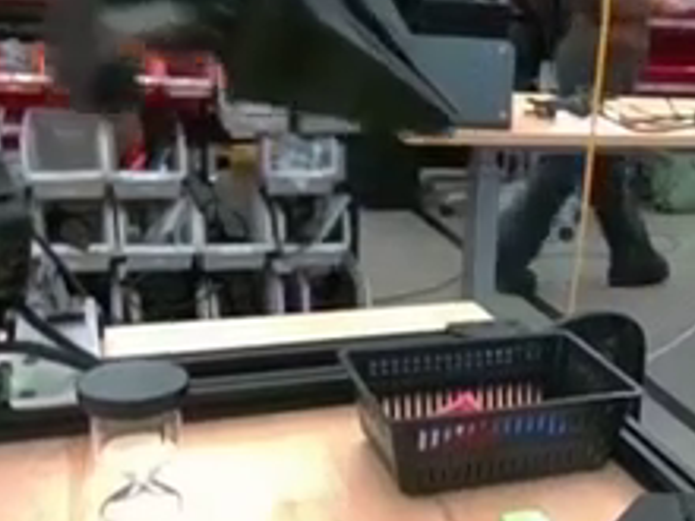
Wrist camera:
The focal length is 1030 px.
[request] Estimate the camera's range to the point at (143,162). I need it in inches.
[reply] Approximately 88.1 in
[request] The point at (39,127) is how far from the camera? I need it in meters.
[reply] Approximately 2.161 m
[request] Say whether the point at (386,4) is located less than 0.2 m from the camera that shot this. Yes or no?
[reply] No
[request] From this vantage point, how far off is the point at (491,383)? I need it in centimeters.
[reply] Approximately 66.6 cm
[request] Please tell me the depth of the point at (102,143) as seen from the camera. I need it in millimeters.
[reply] Approximately 2189 mm
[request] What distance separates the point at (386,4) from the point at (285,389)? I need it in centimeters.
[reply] Approximately 33.8 cm
